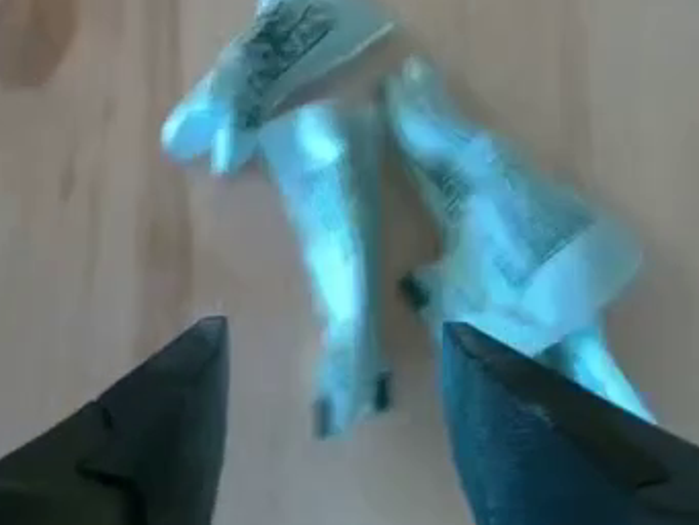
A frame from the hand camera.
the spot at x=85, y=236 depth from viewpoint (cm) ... 13.0
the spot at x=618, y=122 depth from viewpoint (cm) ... 14.6
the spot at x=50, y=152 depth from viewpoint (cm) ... 13.0
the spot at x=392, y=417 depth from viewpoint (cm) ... 13.5
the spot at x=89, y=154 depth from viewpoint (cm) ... 13.1
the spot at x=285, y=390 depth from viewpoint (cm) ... 13.3
